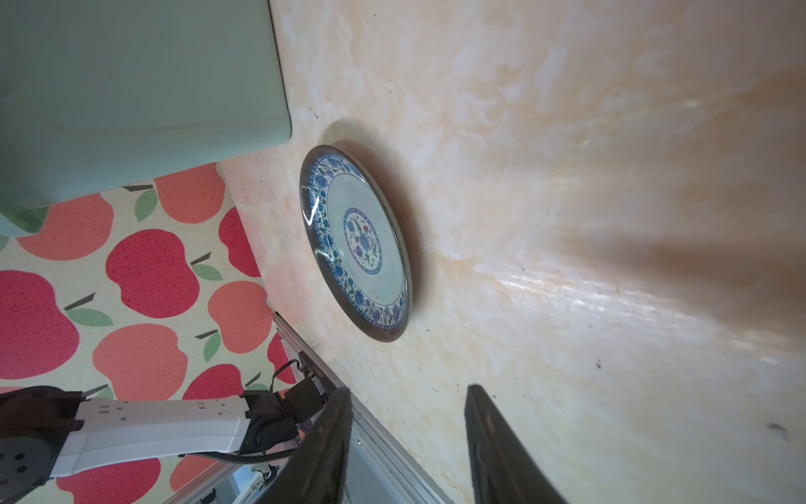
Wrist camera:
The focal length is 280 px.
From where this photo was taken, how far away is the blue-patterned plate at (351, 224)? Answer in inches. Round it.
around 9 inches
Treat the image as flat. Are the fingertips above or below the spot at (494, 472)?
above
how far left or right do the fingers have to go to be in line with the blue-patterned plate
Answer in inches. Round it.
left 2 inches
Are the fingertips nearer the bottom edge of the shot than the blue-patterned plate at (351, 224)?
yes
